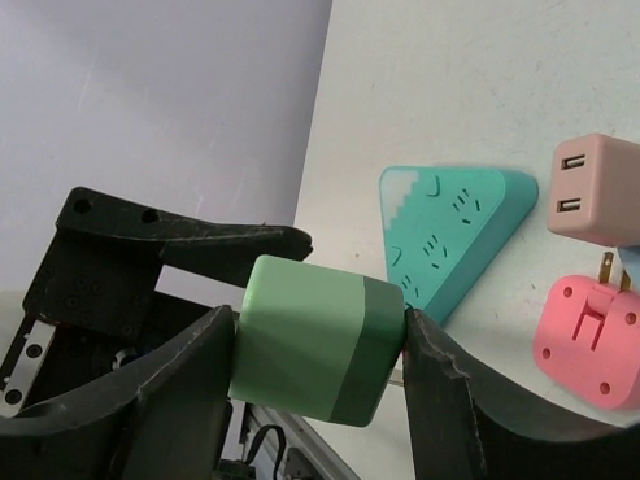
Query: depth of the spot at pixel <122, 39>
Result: The z-distance from the camera to the spot at pixel <122, 39> is 750 mm.
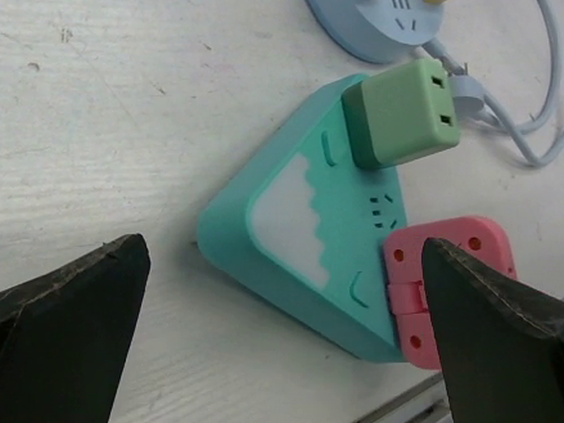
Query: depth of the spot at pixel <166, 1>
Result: The z-distance from the camera to the spot at pixel <166, 1> is 239 mm.
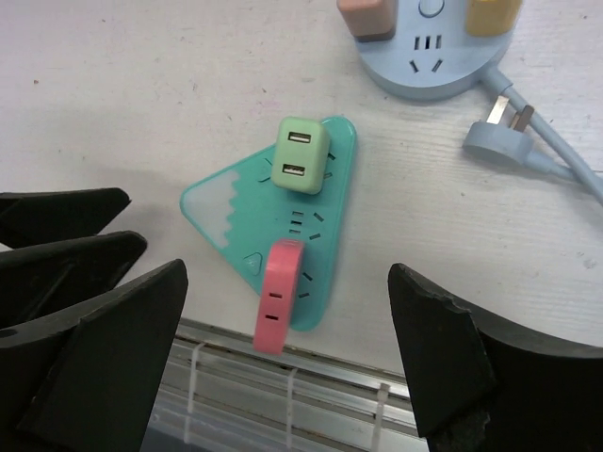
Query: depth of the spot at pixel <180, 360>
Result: The z-distance from the camera to the spot at pixel <180, 360> is 342 mm.
